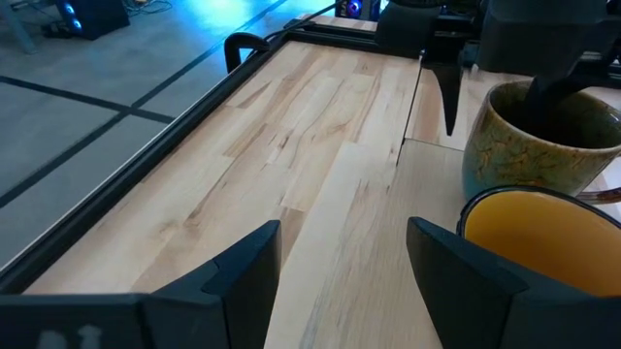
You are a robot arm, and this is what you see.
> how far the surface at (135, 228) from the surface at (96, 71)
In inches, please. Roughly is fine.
97 in
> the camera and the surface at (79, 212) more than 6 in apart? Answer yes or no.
Yes
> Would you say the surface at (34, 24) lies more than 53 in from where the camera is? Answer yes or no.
Yes
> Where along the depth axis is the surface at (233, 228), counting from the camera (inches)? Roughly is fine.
14 in
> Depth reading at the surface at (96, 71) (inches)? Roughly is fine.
88 in
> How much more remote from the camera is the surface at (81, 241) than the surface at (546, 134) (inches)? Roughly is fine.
2 in
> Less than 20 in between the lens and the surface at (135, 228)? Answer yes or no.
Yes
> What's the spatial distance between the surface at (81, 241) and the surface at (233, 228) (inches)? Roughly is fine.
7 in
